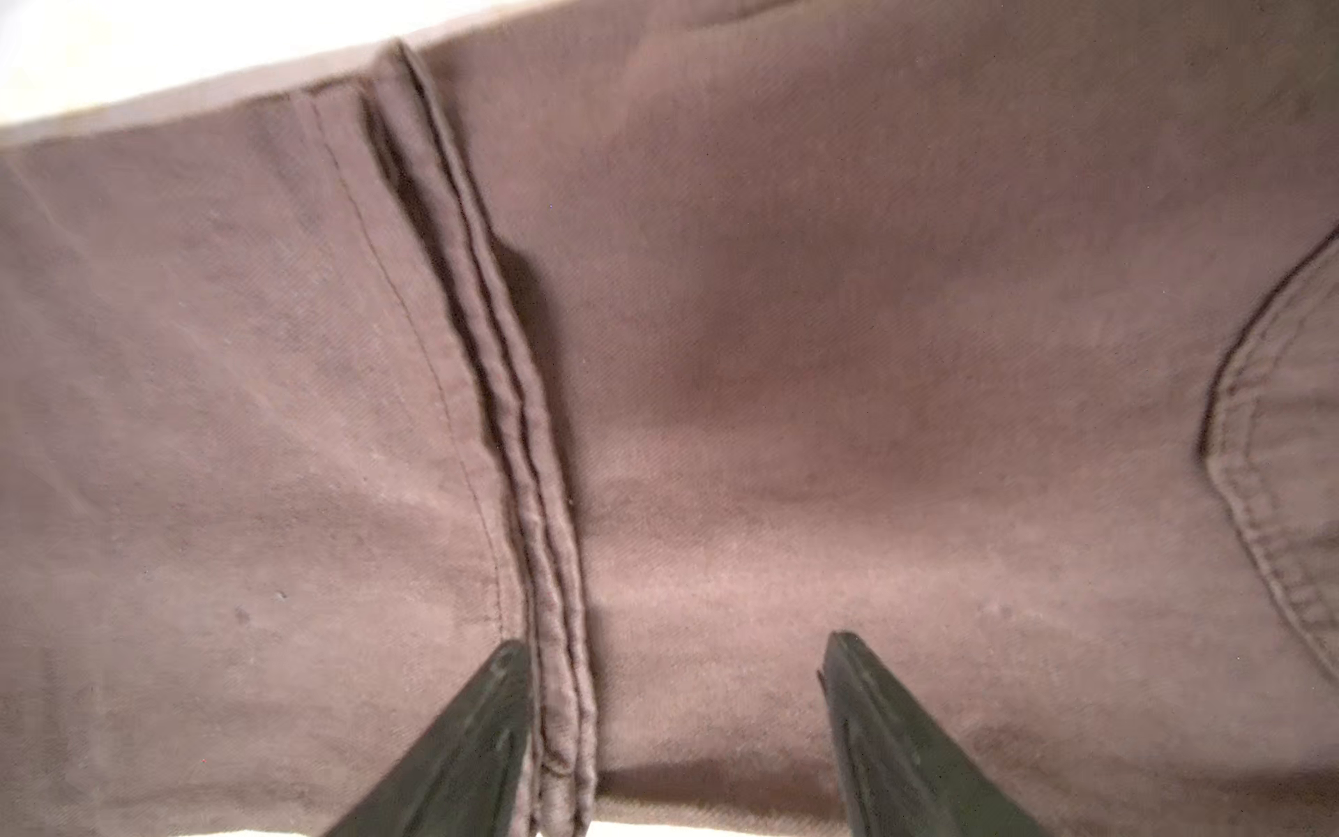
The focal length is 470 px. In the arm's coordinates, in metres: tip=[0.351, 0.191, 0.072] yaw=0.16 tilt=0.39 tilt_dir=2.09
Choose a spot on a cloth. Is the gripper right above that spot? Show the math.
Cloth: pixel (886, 283)
Spot straight below the gripper: (697, 575)
Error right in the image: about 0.049 m
Error up in the image: about 0.078 m
Image right, in the arm's axes = (cos(yaw), sin(yaw)) = (cos(0.16), sin(0.16)) = (0.987, 0.159)
Image up, in the arm's axes = (-sin(yaw), cos(yaw)) = (-0.159, 0.987)
Move = error right * image right + error up * image up = 0.049 * (0.987, 0.159) + 0.078 * (-0.159, 0.987) = (0.036, 0.085) m
Target = tip + move = (0.351, 0.191) + (0.036, 0.085) = (0.387, 0.276) m
Distance to move = sqrt(0.036^2 + 0.085^2) = 0.092 m
Lined up (within 0.02 m)? 0.092 >= 0.02, so no
